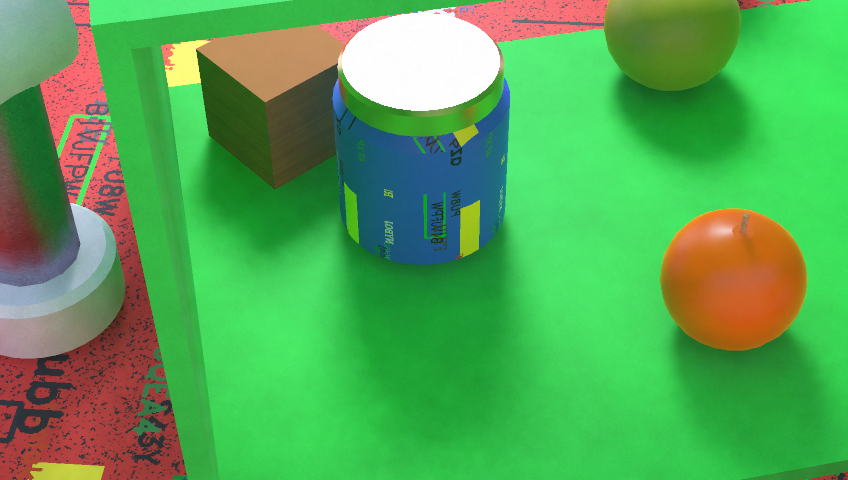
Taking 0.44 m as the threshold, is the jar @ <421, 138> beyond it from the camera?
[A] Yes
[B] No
A
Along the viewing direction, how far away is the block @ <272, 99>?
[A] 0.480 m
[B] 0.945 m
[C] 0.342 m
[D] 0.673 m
D
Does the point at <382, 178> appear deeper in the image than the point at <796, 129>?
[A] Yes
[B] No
B
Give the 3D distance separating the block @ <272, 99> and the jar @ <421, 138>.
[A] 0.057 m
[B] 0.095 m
B
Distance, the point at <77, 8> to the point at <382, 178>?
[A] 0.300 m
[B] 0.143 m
A
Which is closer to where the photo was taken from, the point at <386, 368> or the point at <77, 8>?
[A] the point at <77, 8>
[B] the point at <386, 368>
B
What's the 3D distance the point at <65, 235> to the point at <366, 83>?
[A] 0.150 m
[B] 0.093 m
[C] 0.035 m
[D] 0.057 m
A
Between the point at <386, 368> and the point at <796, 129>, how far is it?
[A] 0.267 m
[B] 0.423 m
A
